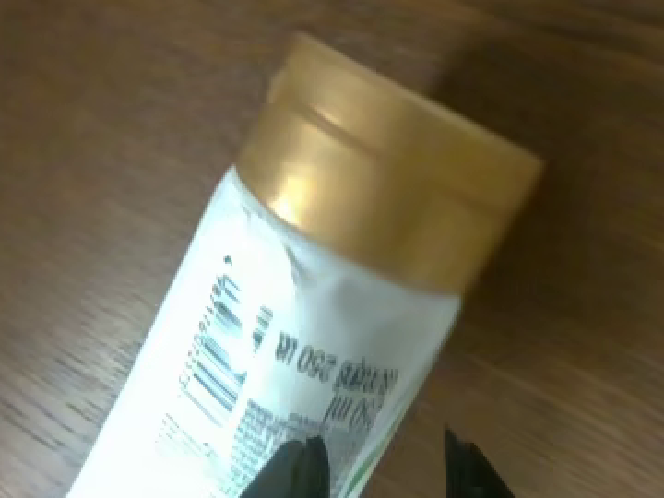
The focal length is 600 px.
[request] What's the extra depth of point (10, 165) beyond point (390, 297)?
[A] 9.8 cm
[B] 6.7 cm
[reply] A
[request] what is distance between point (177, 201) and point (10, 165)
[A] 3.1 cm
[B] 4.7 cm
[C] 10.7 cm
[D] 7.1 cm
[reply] D
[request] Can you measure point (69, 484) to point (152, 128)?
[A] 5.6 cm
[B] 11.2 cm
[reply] B
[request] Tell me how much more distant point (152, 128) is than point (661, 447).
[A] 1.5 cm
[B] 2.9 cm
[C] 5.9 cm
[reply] C
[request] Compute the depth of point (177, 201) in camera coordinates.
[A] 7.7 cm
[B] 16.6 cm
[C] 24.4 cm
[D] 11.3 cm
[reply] B
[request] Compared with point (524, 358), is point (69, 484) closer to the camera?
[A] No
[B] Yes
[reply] A
